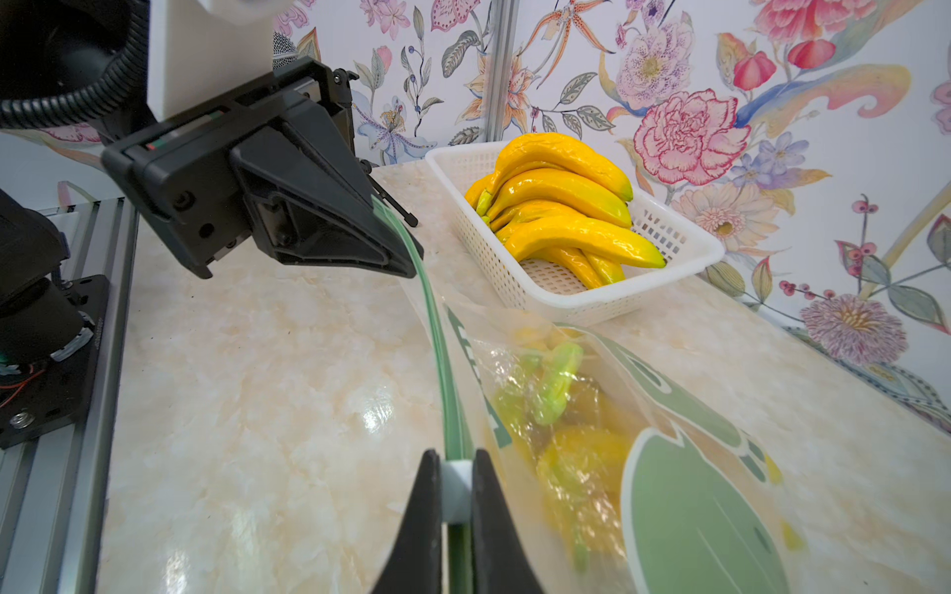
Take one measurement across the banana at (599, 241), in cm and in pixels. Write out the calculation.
Real span ≈ 16.3 cm
Edge pixels: (508, 237), (653, 244)
Span in the image = √((653 - 508)² + (244 - 237)²) = 145 px
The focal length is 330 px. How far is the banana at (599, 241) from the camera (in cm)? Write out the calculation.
Depth = focal length · real span / span in the image = 330 · 16.3 / 145 = 37.1 cm
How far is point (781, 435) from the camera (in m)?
0.33
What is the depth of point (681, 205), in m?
0.54
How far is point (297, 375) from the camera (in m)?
0.34
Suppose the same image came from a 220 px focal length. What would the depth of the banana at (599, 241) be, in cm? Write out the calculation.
Depth = focal length · real span / span in the image = 220 · 16.3 / 145 = 24.7 cm
